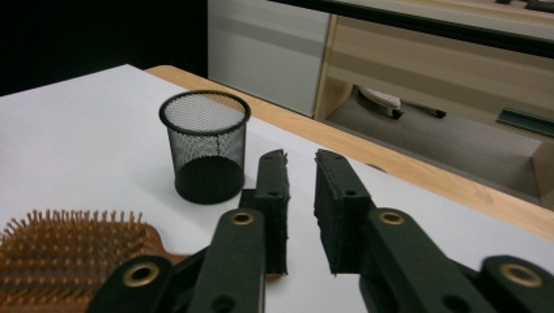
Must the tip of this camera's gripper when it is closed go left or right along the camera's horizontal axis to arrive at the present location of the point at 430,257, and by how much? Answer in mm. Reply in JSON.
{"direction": "right", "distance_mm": 21}

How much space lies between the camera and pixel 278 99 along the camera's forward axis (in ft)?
5.659

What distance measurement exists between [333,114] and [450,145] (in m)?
0.702

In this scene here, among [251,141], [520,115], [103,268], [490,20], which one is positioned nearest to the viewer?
[103,268]

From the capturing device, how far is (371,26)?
4.146 feet

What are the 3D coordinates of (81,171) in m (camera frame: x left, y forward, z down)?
(0.234, 0.339, 0.019)

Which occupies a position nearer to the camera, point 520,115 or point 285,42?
point 520,115

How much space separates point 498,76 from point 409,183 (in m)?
1.053

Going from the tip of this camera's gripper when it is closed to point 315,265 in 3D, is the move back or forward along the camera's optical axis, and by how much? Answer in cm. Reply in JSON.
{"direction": "forward", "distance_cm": 15.5}

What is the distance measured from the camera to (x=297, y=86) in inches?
63.38

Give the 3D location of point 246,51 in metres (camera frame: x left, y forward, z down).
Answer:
(0.178, 1.680, -0.621)

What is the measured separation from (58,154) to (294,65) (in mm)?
1340

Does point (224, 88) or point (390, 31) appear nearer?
point (224, 88)

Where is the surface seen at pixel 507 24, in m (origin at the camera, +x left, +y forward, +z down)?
(-0.786, 0.960, -0.450)

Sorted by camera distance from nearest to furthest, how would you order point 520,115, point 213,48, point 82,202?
1. point 82,202
2. point 520,115
3. point 213,48

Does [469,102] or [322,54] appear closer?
[469,102]

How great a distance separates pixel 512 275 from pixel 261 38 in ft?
5.500

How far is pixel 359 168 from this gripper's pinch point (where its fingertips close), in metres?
0.300

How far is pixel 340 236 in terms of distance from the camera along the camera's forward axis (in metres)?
0.079

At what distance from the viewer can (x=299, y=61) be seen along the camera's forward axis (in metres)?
1.523

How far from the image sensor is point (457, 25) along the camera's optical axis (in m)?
0.844

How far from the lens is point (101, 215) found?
289 millimetres

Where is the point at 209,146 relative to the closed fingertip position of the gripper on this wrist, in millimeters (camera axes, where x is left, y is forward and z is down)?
(71, 155, -15)

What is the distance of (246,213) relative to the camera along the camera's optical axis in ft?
0.232

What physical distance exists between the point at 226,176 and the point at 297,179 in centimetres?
10.1

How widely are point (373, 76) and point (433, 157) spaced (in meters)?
0.570

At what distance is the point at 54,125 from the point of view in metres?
0.408
